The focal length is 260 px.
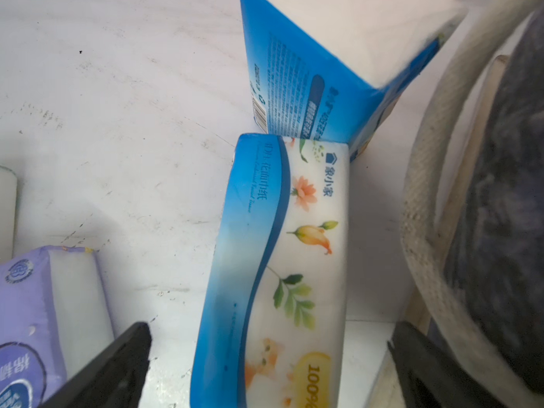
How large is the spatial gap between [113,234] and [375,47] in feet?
0.762

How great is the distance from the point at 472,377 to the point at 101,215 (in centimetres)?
26.0

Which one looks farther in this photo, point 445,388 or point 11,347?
point 11,347

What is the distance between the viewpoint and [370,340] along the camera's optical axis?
206 mm

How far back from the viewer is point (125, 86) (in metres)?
0.256

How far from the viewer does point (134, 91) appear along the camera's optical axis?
0.255m

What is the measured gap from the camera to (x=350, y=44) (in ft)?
0.361

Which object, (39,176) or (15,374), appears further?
(39,176)

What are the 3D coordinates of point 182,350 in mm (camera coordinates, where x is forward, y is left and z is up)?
(206, 69, -105)

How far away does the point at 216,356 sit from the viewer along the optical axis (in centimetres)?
11.1

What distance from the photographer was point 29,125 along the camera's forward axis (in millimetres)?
249

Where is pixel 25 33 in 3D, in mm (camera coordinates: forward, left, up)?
(272, 267, 173)

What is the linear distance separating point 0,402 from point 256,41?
9.08 inches

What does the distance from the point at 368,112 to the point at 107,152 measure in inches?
9.18

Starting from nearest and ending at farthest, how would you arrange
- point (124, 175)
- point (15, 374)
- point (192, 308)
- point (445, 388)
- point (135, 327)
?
point (445, 388) < point (135, 327) < point (15, 374) < point (192, 308) < point (124, 175)

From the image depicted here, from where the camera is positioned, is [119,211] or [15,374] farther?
[119,211]

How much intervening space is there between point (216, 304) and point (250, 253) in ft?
0.082

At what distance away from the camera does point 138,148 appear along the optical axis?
24.2 cm

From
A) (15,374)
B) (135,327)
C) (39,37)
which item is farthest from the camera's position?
(39,37)

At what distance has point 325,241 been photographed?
0.400 ft

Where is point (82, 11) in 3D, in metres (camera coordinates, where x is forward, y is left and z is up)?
(0.277, 0.210, 0.199)

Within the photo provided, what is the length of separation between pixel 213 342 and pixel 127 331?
0.035 m

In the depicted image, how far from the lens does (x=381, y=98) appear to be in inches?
4.30
